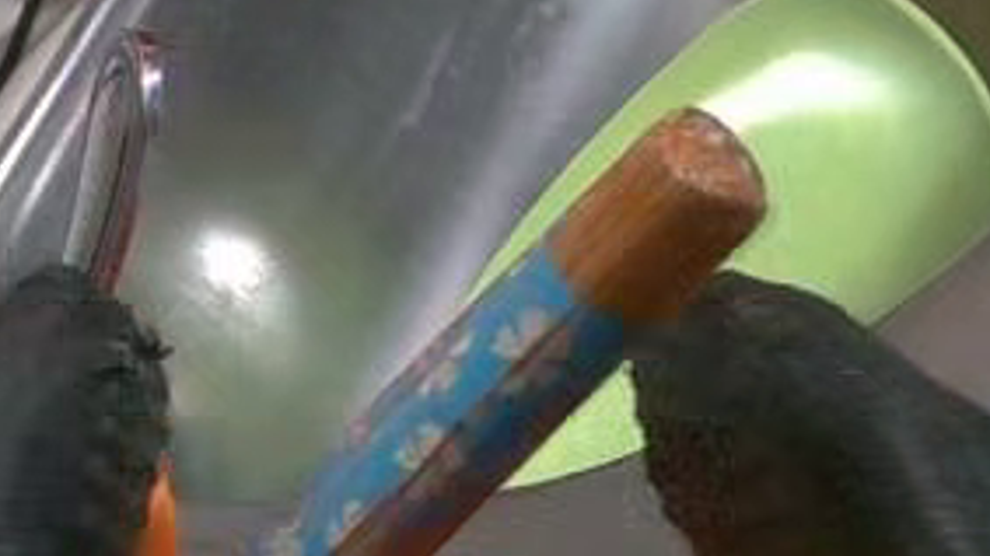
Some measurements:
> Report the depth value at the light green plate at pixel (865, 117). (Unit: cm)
40.7 centimetres
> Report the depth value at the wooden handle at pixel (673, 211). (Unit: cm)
8.8 centimetres
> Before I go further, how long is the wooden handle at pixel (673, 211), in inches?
0.5 inches
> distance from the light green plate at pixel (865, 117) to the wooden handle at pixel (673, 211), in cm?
35.1 centimetres
